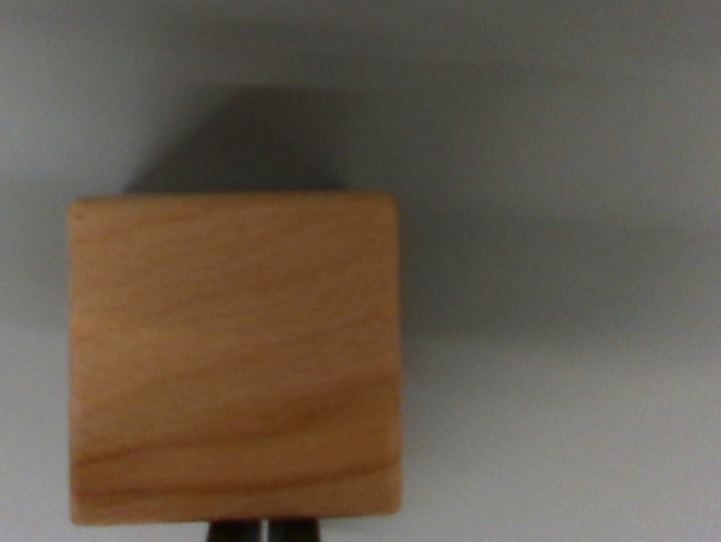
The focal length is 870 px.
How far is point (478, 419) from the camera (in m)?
0.159
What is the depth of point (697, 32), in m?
0.154
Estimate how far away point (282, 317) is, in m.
0.115
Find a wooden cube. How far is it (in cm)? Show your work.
Location: (237, 373)
Opposite edges: (71, 361), (400, 354)
Span in pixels = √((400 − 71)² + (361 − 354)²) = 329 px
True span ≈ 4.3 cm
Depth = focal length × true span / span in pixels = 870 × 4.3 / 329 = 11.4 cm
